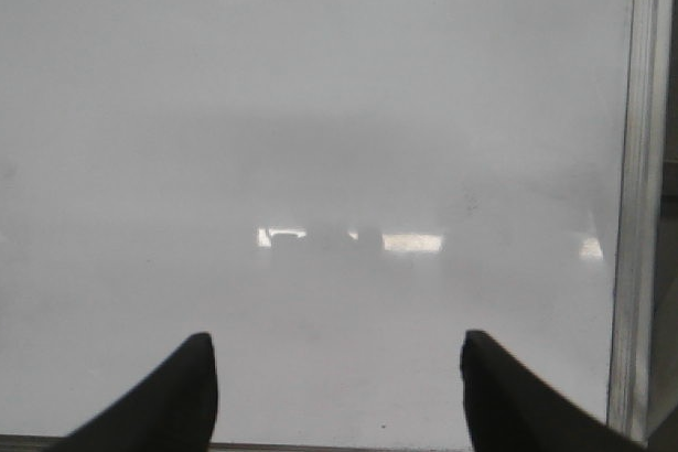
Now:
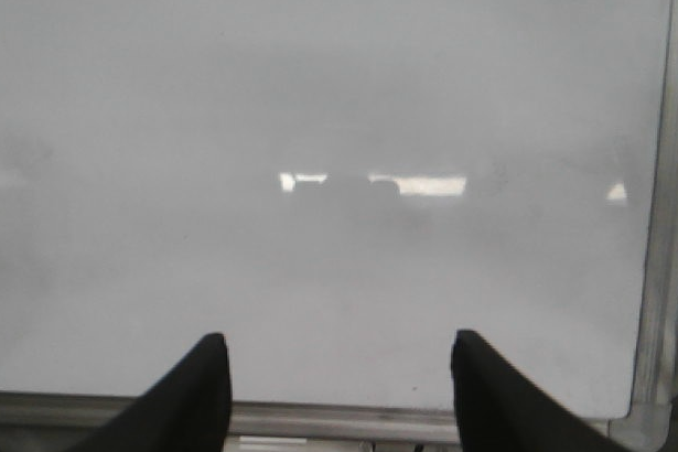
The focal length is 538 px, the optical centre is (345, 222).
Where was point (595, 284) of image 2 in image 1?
[566, 314]
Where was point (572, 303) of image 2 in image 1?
[544, 333]
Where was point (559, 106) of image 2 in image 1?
[525, 133]
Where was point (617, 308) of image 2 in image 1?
[589, 338]
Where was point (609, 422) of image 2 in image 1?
out of view
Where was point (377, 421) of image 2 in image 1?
out of view
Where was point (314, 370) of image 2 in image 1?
[277, 408]
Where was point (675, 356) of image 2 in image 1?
[649, 388]
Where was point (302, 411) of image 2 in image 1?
out of view
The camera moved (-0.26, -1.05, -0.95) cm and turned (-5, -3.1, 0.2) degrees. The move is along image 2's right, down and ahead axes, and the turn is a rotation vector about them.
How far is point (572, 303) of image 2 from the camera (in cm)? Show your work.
In image 1: (544, 333)
Lens distortion: small
With the camera's turn undone = (544, 333) rotated by (5, 3.1, -0.2) degrees = (575, 286)
Shift in y = 286 - 303 = -17 px
Pixels from centre = 286 - 222 = 64 px
Depth = (focal length · move down - pixels from centre · move ahead) / shift = (538 · (-1.05) - 64 · (-0.95)) / (-17) = (-564.9 - (-60.8)) / (-17) = -504.1 / (-17) = 29.7 cm
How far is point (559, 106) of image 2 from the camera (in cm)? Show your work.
In image 1: (525, 133)
Lens distortion: small
With the camera's turn undone = (525, 133) rotated by (5, 3.1, -0.2) degrees = (561, 81)
Shift in y = 81 - 106 = -25 px
Pixels from centre = 81 - 222 = -141 px
Depth = (focal length · move down - pixels from centre · move ahead) / shift = (538 · (-1.05) - (-141) · (-0.95)) / (-25) = (-564.9 - 133.95) / (-25) = -698.85 / (-25) = 28.0 cm
